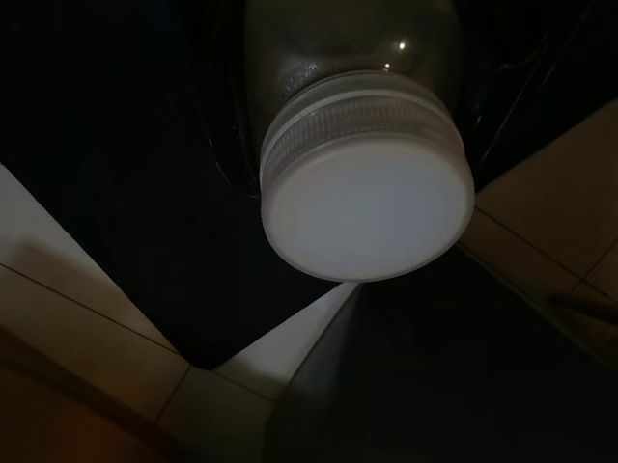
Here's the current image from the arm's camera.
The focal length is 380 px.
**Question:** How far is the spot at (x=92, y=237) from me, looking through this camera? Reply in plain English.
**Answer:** The camera is separated from the spot at (x=92, y=237) by 71.6 centimetres.

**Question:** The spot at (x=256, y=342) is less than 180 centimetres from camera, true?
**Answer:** yes

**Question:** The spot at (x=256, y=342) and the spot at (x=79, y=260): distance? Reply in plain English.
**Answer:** The distance separating the spot at (x=256, y=342) and the spot at (x=79, y=260) is roughly 38.0 centimetres.

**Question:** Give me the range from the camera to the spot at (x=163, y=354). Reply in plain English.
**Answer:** From where the picture was taken, the spot at (x=163, y=354) is about 79.8 centimetres away.

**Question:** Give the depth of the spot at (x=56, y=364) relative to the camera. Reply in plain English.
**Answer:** The distance between the camera and the spot at (x=56, y=364) comes out to 78.8 centimetres.

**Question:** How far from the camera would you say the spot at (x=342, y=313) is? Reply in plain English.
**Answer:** The spot at (x=342, y=313) lies at roughly 75.7 centimetres from the camera.

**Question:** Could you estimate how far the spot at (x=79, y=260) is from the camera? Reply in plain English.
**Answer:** From where the picture was taken, the spot at (x=79, y=260) is about 73.4 centimetres away.

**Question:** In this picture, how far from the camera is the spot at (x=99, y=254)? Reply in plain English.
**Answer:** The spot at (x=99, y=254) has a depth from the camera of 72.6 centimetres.

